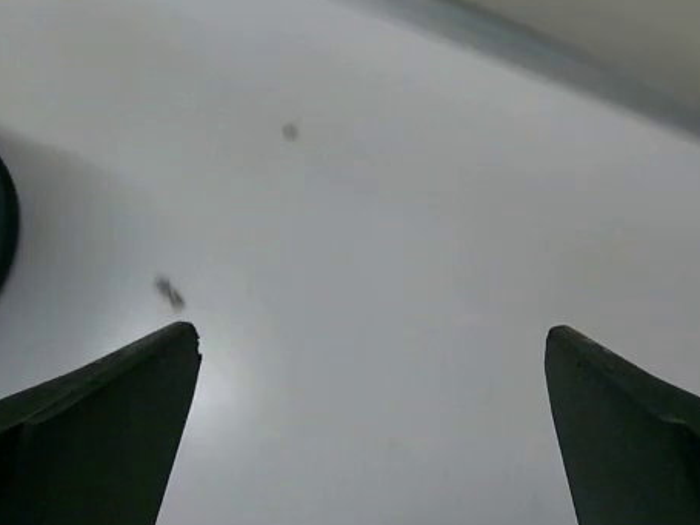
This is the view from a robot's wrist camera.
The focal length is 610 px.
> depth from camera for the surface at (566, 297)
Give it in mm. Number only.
485
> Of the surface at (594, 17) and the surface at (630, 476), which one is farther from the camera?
surface at (594, 17)
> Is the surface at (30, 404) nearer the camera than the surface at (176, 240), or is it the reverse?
surface at (30, 404)
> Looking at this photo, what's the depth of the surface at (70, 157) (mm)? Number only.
495
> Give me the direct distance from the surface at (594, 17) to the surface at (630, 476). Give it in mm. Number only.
546
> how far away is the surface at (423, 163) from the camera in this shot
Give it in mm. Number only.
509
